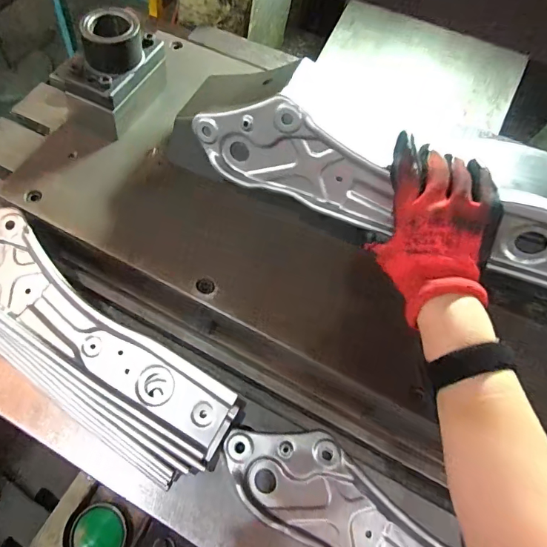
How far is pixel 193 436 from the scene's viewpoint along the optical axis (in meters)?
0.44

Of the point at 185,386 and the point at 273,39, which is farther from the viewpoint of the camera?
the point at 273,39

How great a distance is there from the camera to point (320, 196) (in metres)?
0.48

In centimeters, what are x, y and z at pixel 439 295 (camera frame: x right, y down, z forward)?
(13.4, 1.6, 38.3)

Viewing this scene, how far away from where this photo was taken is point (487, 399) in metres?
0.35

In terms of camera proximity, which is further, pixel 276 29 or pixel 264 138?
pixel 276 29

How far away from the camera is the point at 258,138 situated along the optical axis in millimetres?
455

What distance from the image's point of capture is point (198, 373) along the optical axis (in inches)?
18.19

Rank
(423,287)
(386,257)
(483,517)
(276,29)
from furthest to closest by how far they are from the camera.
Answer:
1. (276,29)
2. (386,257)
3. (423,287)
4. (483,517)

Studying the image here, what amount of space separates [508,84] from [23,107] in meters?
1.06

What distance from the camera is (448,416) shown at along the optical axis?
36.5 cm

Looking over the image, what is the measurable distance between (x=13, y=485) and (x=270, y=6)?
148.5cm

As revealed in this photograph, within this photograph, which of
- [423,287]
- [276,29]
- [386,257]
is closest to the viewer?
[423,287]

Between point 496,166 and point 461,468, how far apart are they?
0.29 meters

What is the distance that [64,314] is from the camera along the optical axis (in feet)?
1.48

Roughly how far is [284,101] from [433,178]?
0.528 ft

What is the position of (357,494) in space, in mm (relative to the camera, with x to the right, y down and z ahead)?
(86, 241, 506)

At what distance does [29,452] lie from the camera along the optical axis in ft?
3.97

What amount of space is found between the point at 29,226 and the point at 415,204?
42.7 cm

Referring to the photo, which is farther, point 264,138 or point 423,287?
point 264,138

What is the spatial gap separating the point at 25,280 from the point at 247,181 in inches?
11.35

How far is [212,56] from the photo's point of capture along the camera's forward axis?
25.65 inches

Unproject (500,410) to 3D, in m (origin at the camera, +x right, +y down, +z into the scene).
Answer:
(0.159, 0.096, 0.344)
